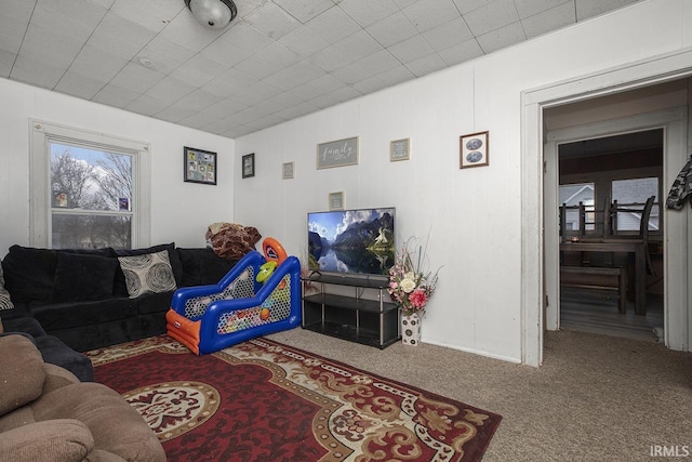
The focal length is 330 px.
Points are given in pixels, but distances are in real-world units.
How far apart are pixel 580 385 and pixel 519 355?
44 centimetres

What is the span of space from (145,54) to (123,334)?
97.9 inches

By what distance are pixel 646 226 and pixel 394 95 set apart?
13.1ft

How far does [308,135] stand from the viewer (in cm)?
402

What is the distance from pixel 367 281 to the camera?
3250 mm

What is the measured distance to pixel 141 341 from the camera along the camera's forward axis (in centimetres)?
310

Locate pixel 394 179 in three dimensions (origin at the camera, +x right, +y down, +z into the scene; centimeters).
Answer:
(48, -52, 328)

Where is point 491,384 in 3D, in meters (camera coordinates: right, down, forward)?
(0.99, 1.04, 2.21)

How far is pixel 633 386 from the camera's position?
2.17m

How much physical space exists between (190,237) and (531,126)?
418cm

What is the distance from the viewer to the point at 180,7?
2.11 m

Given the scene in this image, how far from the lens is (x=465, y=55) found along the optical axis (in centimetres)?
271

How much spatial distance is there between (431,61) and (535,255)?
1.82 meters

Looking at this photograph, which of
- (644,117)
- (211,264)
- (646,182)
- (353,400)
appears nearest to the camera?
(353,400)

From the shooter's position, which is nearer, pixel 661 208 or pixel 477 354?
pixel 477 354

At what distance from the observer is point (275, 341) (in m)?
3.10

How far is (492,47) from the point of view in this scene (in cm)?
259

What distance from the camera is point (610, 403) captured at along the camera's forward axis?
196 cm

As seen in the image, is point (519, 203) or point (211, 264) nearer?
point (519, 203)

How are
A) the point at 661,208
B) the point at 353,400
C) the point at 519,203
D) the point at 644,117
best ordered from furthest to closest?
1. the point at 661,208
2. the point at 644,117
3. the point at 519,203
4. the point at 353,400

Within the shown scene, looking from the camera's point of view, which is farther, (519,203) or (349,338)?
(349,338)

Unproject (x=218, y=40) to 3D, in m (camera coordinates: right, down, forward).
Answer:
(-0.96, -1.45, 2.48)

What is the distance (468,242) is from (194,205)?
11.9ft
